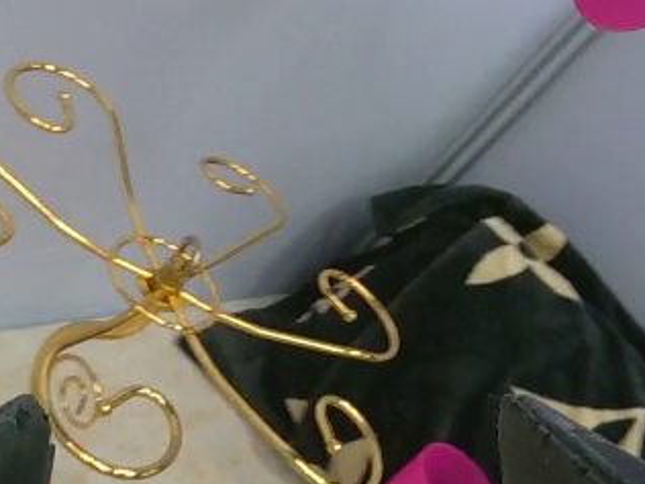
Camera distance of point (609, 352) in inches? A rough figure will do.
30 inches.
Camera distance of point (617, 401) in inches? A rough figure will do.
29 inches.
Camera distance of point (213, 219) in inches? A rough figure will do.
31 inches.
